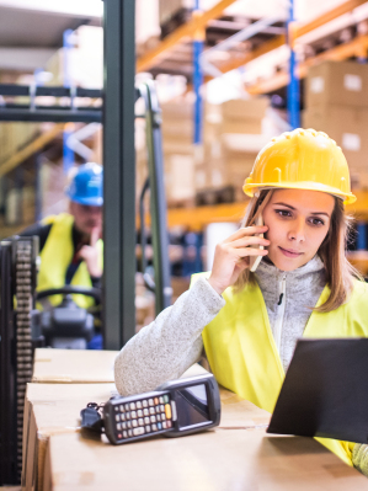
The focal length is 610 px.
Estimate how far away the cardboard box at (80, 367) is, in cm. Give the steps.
Opposite edges: (34, 365), (113, 368)
Physical span ≈ 24.6 cm
Span in pixels = sqrt((113 - 34)^2 + (368 - 365)^2) = 79 px
Depth = focal length * physical span / span in pixels = 610 * 24.6 / 79 = 189.9 cm
